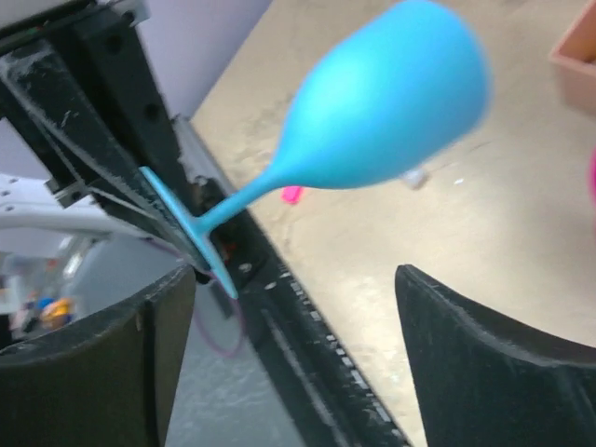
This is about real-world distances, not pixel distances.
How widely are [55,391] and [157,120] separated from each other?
0.513ft

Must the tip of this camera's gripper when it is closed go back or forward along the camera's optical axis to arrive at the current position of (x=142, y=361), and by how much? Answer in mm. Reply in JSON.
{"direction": "back", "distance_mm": 52}

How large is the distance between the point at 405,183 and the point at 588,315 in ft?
0.735

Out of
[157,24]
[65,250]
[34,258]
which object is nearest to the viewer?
[157,24]

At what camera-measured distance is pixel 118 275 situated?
819mm

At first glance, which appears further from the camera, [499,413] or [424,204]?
[424,204]

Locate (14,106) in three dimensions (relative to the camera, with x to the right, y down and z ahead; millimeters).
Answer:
(-122, -50, 173)

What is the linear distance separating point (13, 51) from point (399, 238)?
400mm

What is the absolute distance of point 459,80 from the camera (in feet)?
0.648

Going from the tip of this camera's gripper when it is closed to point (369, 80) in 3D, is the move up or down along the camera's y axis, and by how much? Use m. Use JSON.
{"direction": "up", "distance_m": 0.084}

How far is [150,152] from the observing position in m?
0.195

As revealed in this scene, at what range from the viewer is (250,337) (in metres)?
0.571

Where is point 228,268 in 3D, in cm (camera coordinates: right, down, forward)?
(-10.7, 7.0, 62.5)

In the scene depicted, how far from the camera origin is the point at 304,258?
553mm

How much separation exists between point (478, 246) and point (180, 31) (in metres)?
0.588

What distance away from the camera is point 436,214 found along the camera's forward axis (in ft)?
1.489

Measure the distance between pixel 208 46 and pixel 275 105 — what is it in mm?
199

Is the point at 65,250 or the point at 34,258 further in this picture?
the point at 34,258

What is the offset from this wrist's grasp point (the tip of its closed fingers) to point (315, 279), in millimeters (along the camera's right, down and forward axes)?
(24, 57, 385)

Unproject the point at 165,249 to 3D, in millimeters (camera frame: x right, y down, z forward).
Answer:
(-244, 47, 743)

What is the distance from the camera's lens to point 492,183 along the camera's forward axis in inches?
16.70

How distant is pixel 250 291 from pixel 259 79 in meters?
0.354

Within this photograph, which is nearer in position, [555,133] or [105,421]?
[105,421]

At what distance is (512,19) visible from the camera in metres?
0.446

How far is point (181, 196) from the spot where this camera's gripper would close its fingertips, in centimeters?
8.6

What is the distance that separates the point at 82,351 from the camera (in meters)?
0.072

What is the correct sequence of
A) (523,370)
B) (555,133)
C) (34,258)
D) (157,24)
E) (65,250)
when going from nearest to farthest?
(523,370) < (555,133) < (157,24) < (65,250) < (34,258)
